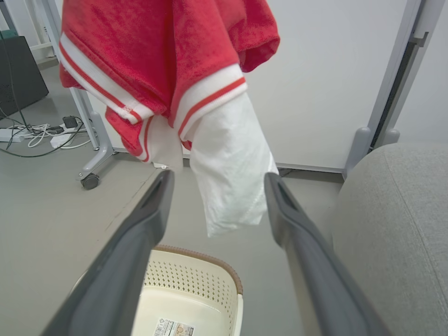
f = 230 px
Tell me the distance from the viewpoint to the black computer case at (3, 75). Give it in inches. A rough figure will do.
about 56 in
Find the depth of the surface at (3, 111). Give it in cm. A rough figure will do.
about 145 cm
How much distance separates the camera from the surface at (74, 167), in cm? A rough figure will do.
about 100 cm
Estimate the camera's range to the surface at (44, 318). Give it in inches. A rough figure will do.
about 20 in
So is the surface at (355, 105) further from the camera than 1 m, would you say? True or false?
false
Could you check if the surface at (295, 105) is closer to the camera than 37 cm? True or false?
false
